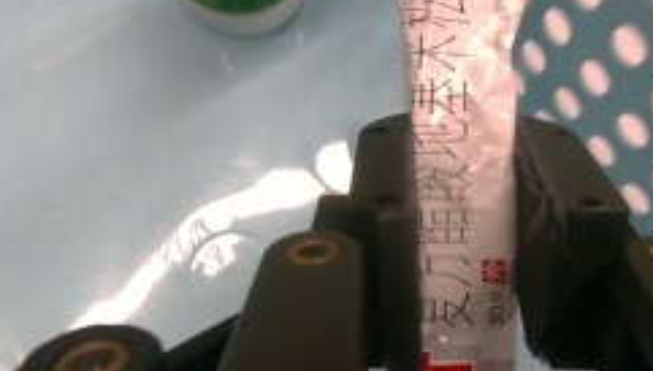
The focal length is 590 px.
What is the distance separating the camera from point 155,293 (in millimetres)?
174

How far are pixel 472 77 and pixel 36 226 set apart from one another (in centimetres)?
14.1

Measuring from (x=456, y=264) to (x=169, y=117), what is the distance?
0.122 metres

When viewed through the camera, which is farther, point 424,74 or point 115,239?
point 115,239

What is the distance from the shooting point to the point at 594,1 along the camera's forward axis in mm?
117

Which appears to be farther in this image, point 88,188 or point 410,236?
point 88,188

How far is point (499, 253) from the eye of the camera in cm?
8.7

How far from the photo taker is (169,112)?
0.185m

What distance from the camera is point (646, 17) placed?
0.106 m

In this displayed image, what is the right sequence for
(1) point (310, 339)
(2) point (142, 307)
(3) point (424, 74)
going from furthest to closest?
(2) point (142, 307) > (3) point (424, 74) > (1) point (310, 339)

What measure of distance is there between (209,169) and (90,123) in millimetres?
37

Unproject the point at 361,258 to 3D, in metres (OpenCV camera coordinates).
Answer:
(0.005, 0.010, 0.077)

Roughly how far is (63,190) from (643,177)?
0.518 ft

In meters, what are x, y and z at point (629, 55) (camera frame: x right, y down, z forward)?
(0.063, -0.027, 0.115)

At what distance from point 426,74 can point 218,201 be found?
0.103 m

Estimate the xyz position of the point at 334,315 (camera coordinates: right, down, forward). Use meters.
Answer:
(0.001, 0.015, 0.067)

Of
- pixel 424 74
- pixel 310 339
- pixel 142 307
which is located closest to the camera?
pixel 310 339

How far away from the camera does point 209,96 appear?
18.6 centimetres

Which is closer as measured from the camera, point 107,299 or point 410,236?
point 410,236

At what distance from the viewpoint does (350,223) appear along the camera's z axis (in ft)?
0.272

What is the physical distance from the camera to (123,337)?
0.227 ft

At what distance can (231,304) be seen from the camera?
173 millimetres
